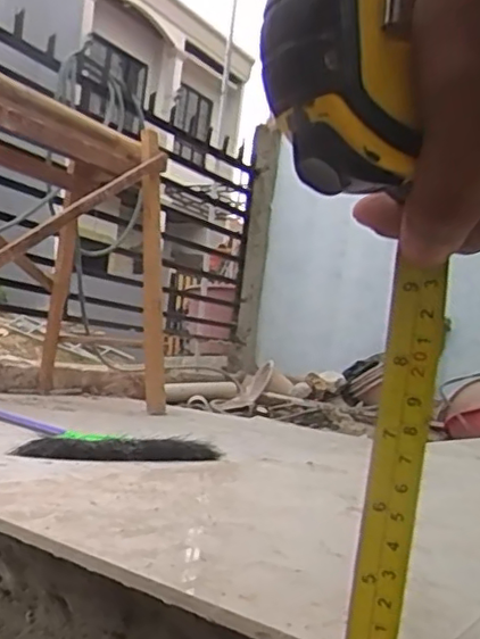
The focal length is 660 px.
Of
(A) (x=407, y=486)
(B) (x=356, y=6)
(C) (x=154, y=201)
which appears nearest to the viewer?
(B) (x=356, y=6)

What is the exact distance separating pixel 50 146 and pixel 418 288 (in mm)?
1884

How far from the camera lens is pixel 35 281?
7.346ft

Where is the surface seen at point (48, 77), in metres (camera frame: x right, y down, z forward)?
(-0.685, -0.845, 2.437)

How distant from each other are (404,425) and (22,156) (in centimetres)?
225.9

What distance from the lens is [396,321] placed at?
23.2 centimetres

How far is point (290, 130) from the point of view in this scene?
0.210 meters

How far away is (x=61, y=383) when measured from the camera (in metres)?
2.571

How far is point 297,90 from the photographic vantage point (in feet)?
0.671

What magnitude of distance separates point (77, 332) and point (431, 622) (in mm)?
2396

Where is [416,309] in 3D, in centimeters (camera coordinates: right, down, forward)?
(6.0, -0.2, 23.3)

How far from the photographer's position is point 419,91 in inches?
7.86

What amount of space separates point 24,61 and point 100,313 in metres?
0.897

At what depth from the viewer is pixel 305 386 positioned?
2.954 meters

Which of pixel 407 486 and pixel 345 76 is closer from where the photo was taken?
pixel 345 76

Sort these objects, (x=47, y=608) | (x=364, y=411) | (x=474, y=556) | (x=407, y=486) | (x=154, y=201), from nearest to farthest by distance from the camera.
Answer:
(x=407, y=486)
(x=47, y=608)
(x=474, y=556)
(x=154, y=201)
(x=364, y=411)

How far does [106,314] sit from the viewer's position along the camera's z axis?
8.131 feet

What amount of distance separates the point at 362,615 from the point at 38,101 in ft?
6.731

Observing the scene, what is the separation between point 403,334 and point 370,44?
0.297 ft

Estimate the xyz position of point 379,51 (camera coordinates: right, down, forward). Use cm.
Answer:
(3.8, -7.2, 19.7)

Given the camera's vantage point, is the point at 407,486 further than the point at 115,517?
No

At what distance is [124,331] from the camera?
2531mm

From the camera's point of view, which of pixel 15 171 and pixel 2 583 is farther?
pixel 15 171
